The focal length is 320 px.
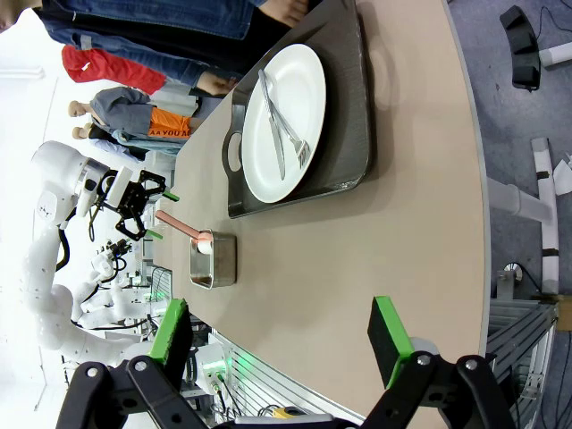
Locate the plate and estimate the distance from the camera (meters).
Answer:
[305, 89], 0.450 meters

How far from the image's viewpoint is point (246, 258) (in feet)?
2.040

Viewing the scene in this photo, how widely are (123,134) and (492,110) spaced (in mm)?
3192

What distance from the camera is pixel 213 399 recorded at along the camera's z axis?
3.618 feet

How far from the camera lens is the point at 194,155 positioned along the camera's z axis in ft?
3.346

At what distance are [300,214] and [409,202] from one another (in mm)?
195

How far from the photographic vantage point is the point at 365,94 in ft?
1.109

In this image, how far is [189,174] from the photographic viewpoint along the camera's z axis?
105.1 centimetres

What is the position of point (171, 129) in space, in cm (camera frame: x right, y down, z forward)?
(-122.2, -96.4, 317.5)

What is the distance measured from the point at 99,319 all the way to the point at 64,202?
1646 mm

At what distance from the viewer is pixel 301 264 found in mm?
463

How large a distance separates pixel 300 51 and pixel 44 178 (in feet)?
1.800

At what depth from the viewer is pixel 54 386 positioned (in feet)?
10.741

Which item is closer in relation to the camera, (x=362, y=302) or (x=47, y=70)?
(x=362, y=302)

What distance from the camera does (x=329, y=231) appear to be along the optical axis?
0.414 m

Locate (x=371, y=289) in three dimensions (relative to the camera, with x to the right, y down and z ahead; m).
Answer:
(0.093, 0.076, 0.344)

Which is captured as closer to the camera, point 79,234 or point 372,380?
point 372,380

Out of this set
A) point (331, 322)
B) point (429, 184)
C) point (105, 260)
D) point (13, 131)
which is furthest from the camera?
point (13, 131)
